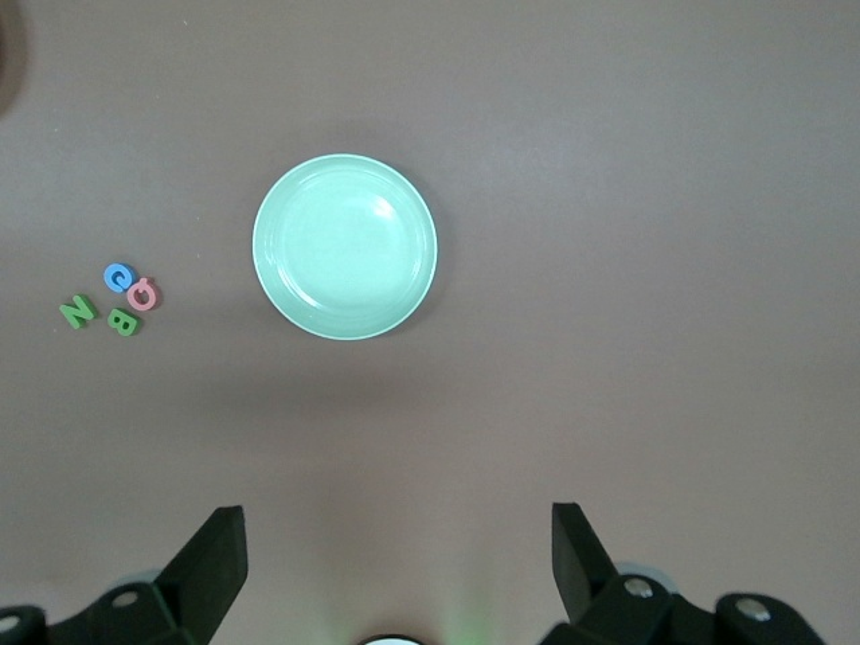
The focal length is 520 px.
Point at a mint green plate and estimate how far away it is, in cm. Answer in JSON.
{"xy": [344, 234], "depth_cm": 57.7}
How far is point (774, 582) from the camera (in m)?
0.653
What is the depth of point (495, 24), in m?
0.538
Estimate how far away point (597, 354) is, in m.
0.602
